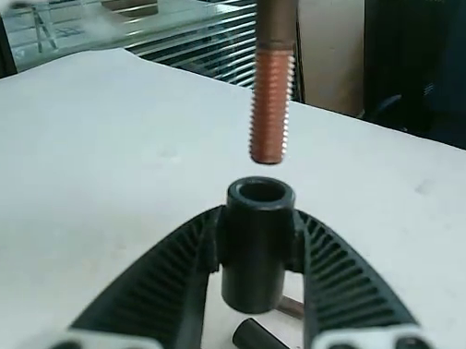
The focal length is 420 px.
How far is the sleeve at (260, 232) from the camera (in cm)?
13.1
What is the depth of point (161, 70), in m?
0.729
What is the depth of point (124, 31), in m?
1.128
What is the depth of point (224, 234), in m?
0.126
